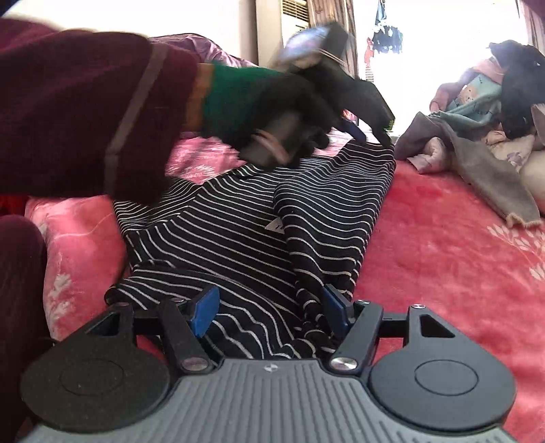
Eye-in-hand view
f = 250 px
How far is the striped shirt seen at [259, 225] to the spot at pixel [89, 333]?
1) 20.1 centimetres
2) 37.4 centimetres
1) 20.1 centimetres
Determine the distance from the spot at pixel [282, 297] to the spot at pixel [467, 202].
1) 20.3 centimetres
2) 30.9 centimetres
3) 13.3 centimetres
2) 30.9 centimetres
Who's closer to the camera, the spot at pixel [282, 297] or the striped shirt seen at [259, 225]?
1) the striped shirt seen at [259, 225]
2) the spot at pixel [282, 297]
2) the spot at pixel [282, 297]
